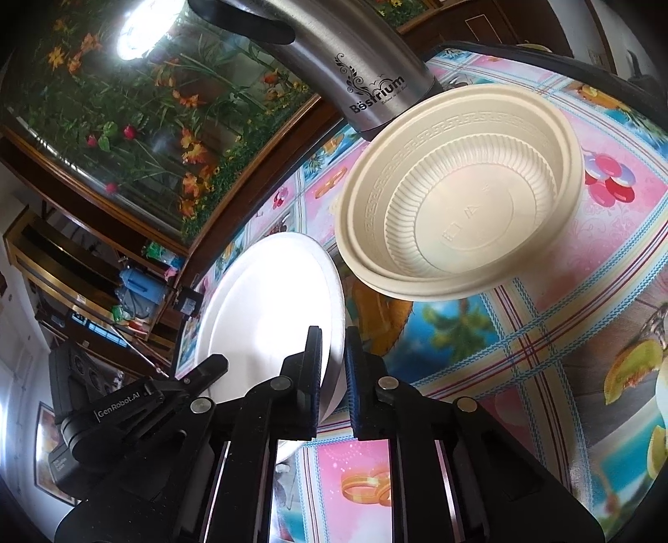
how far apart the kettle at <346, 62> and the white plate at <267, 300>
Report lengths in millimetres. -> 227 millimetres
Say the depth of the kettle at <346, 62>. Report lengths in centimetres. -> 18.1 centimetres
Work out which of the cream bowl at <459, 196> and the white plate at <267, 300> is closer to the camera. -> the cream bowl
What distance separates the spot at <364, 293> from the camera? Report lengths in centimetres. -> 17.3 centimetres
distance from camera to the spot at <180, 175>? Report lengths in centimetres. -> 103.3 centimetres
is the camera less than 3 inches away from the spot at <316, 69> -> no
